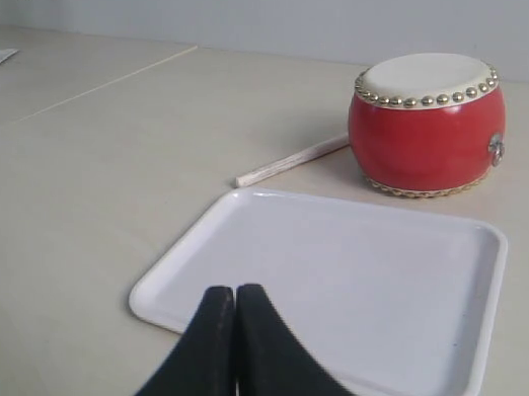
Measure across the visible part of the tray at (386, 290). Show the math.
Real span ≈ 26.4 cm
Edge pixels: (158, 263), (491, 326)
Span in pixels = √((491 - 158)² + (326 - 263)²) = 339 px
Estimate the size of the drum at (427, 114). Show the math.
Real span ≈ 14.1 cm
Edge pixels: (427, 54), (427, 195)
Span in pixels = 195 - 54 = 141 px
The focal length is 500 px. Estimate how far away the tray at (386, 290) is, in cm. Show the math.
Depth = focal length · real span / span in pixels = 500 · 26.4 / 339 = 38.9 cm
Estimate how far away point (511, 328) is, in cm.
33.6
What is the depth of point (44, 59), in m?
1.239
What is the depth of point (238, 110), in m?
0.751
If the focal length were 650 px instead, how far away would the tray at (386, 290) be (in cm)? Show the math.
Depth = focal length · real span / span in pixels = 650 · 26.4 / 339 = 50.6 cm
